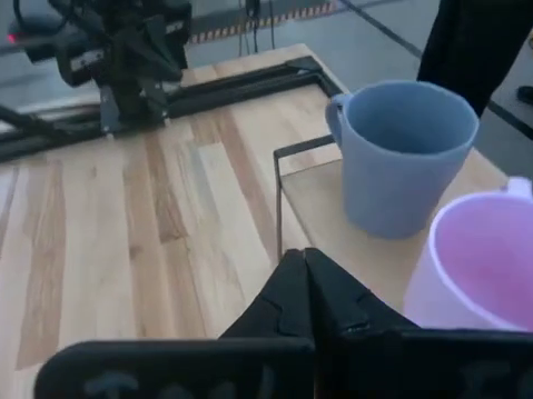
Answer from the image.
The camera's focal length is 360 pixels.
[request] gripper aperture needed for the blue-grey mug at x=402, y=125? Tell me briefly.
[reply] Edge to edge, the blue-grey mug at x=402, y=125 spans 8.6 centimetres.
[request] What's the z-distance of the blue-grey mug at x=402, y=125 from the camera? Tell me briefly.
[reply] The distance between the lens and the blue-grey mug at x=402, y=125 is 29.2 centimetres.
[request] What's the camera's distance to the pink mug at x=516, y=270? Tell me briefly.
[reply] The estimated depth of the pink mug at x=516, y=270 from the camera is 21.8 centimetres.
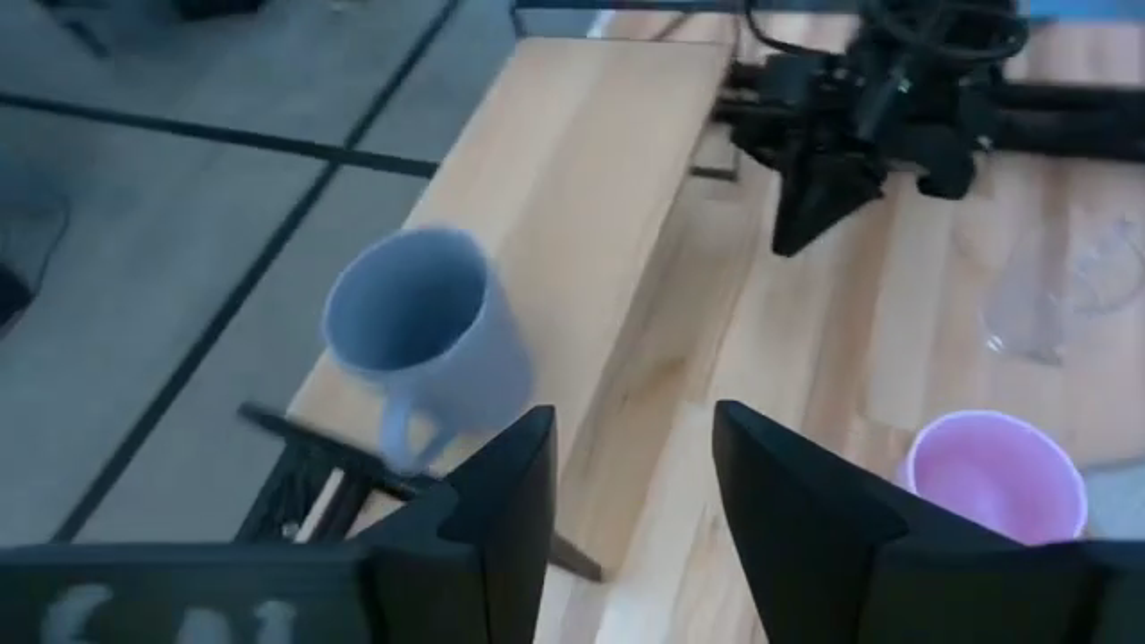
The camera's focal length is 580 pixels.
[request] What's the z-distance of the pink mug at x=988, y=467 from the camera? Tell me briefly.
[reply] The distance between the lens and the pink mug at x=988, y=467 is 36.9 centimetres.
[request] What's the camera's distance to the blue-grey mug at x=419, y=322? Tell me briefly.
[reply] The estimated depth of the blue-grey mug at x=419, y=322 from the camera is 33.8 centimetres.
